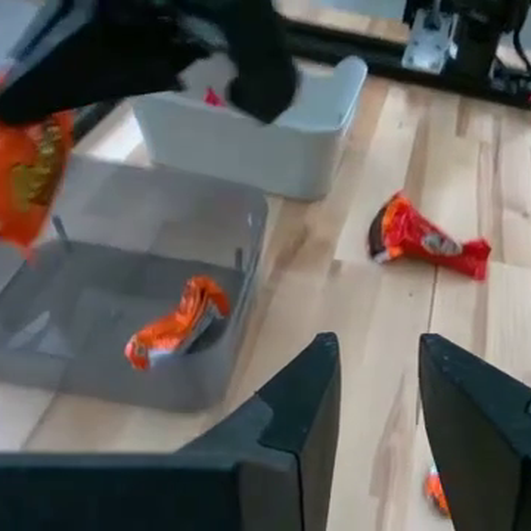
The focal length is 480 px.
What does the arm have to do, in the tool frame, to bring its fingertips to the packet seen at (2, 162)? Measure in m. left: 0.151, up: 0.030, forward: 0.104
